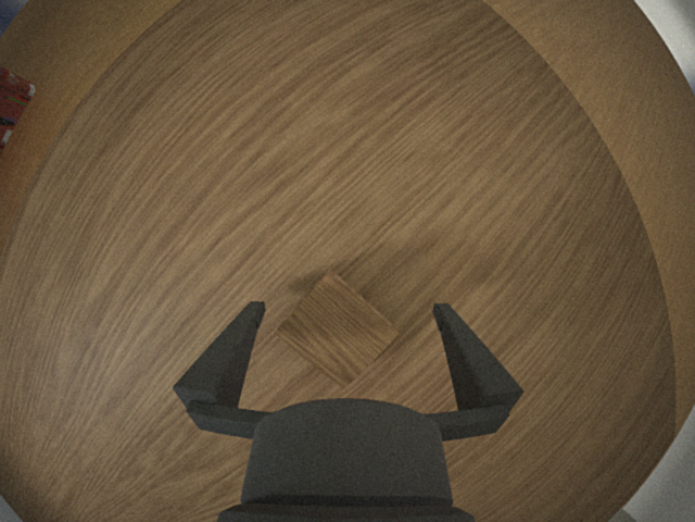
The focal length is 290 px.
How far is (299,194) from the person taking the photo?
15.3cm

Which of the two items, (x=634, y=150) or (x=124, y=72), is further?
(x=634, y=150)

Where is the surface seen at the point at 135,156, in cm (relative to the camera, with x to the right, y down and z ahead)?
(-14.2, -7.0, 14.5)

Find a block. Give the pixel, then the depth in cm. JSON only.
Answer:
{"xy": [337, 330], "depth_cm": 13.6}

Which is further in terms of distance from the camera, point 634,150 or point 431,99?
point 634,150

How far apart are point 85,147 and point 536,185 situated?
33.4 cm

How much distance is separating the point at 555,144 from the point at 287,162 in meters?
0.192

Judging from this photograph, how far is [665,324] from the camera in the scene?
0.597 feet

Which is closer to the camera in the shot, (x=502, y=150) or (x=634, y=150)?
(x=502, y=150)

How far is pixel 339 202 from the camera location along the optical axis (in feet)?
0.508

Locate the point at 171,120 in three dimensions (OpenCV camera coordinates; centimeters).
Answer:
(-11.5, -9.2, 14.6)

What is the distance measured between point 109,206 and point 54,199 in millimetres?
76

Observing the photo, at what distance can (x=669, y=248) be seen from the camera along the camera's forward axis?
1.063 meters

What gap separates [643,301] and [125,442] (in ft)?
1.636

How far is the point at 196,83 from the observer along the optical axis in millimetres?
145

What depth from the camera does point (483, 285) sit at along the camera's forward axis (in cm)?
16.2

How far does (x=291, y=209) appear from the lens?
6.05 inches

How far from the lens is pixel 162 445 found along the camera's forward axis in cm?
15.6
